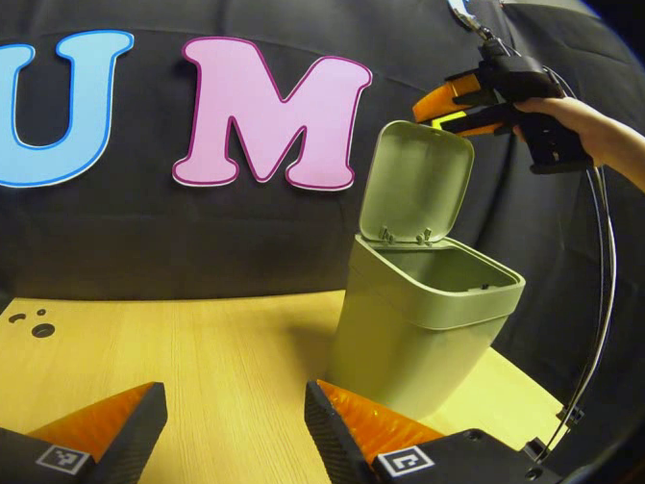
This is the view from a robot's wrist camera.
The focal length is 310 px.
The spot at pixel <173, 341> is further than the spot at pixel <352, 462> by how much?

42.2 centimeters

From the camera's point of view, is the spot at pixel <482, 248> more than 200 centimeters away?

Nope

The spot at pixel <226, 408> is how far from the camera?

38.3 centimeters

